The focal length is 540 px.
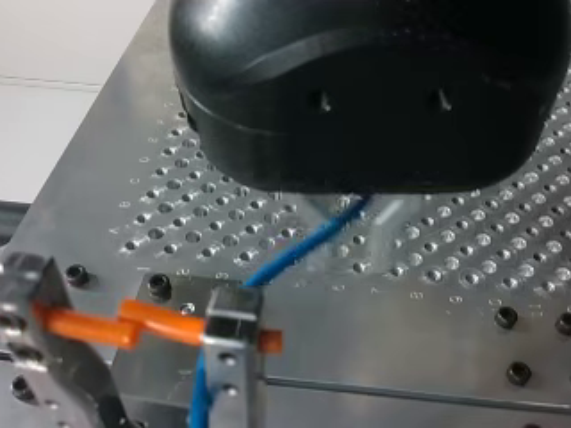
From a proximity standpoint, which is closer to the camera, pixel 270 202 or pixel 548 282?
pixel 548 282

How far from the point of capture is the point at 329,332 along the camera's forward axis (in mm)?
256

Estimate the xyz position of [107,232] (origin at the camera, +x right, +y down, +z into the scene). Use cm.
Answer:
(-9.5, 1.0, 29.7)

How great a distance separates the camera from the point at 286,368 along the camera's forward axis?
24.2cm

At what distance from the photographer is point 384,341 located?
0.254 metres

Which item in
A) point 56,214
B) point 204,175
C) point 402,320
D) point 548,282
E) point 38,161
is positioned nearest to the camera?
point 402,320

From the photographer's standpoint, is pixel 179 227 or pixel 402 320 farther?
pixel 179 227

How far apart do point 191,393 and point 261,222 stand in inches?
4.27

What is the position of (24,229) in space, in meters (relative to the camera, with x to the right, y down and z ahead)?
(-0.139, 0.008, 0.296)

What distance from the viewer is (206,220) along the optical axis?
1.005 ft

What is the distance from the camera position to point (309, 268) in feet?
0.932

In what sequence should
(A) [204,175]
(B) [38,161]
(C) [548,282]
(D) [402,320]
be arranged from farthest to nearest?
(B) [38,161], (A) [204,175], (C) [548,282], (D) [402,320]

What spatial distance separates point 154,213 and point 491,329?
0.189m

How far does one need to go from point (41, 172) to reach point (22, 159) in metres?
0.076

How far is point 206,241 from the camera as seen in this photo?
11.59 inches

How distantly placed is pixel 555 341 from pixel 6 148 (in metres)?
1.449

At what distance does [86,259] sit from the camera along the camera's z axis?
283 mm

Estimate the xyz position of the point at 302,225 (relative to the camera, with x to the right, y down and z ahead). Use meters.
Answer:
(0.010, 0.007, 0.307)

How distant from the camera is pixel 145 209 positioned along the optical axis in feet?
1.018

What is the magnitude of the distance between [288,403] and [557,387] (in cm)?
12.2

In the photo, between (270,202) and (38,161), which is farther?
(38,161)

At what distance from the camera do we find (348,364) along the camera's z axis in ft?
0.803

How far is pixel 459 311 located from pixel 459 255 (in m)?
0.038
